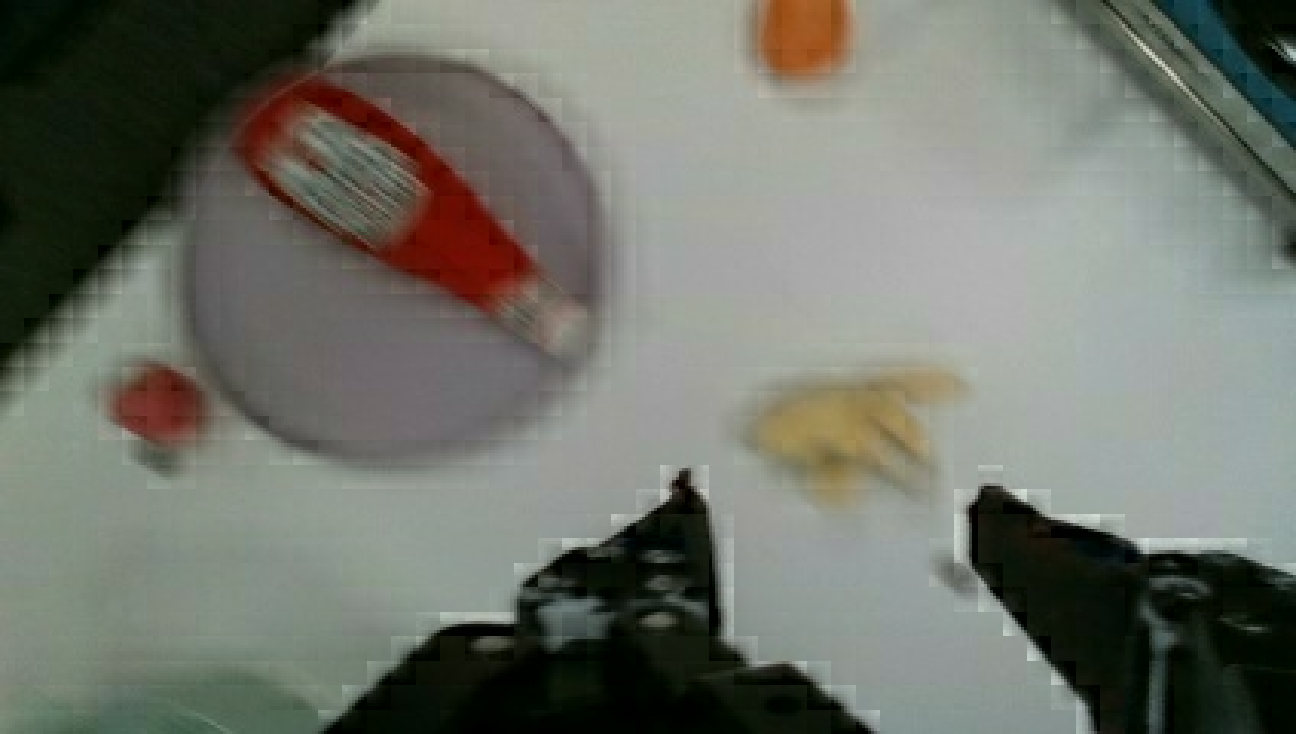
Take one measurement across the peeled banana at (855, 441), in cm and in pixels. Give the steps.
True size ≈ 7.7 cm
Endpoints: (850, 378), (860, 500)
Size in pixels = √((860 - 850)² + (500 - 378)²) = 122 px
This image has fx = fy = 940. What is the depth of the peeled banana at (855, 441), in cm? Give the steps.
Depth = focal length × true size / size in pixels = 940 × 7.7 / 122 = 59.3 cm
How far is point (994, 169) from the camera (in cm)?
60.0
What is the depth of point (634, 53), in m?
0.60
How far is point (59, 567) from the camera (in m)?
0.59
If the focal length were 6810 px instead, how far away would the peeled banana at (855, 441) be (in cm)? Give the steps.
Depth = focal length × true size / size in pixels = 6810 × 7.7 / 122 = 429.8 cm
